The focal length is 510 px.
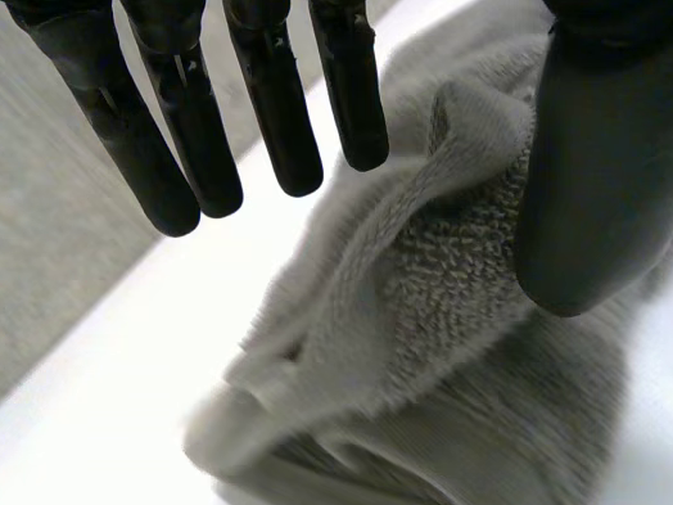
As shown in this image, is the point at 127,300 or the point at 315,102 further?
the point at 315,102

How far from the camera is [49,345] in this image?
1.839ft

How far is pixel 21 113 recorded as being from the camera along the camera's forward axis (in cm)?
54.4

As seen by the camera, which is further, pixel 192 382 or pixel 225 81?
pixel 225 81

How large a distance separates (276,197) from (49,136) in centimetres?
28.5

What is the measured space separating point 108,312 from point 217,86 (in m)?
0.334

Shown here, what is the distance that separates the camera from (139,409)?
342 millimetres

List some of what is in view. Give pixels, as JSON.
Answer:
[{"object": "bunched towel", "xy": [438, 336]}]

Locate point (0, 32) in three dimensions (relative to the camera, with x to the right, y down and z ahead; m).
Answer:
(-0.355, -0.232, 0.532)

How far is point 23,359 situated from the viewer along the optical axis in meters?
0.546

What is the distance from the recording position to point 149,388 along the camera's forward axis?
0.355 m

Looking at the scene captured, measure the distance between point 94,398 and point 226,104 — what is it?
1.428 feet

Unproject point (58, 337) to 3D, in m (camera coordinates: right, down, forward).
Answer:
(-0.316, 0.096, 0.566)

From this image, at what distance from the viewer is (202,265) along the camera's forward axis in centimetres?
47.0

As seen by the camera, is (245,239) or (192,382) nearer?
(192,382)

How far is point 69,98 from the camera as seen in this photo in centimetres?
57.4

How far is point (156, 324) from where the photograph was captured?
434 mm

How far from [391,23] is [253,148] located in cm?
29.5
